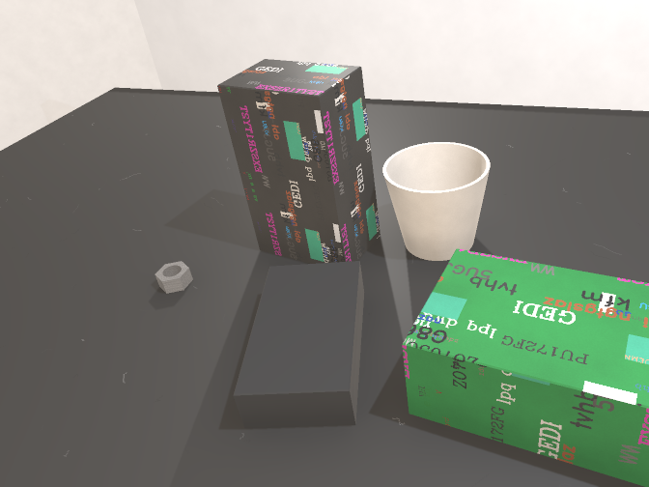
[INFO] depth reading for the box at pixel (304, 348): 39.3 cm
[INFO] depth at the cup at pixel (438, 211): 46.3 cm
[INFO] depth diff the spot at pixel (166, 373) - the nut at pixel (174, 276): -7.5 cm
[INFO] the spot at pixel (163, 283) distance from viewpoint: 51.6 cm
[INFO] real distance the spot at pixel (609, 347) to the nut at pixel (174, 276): 35.1 cm
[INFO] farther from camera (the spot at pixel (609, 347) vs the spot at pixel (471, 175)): the spot at pixel (471, 175)
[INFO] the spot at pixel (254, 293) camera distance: 50.5 cm
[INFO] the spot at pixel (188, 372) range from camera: 44.0 cm
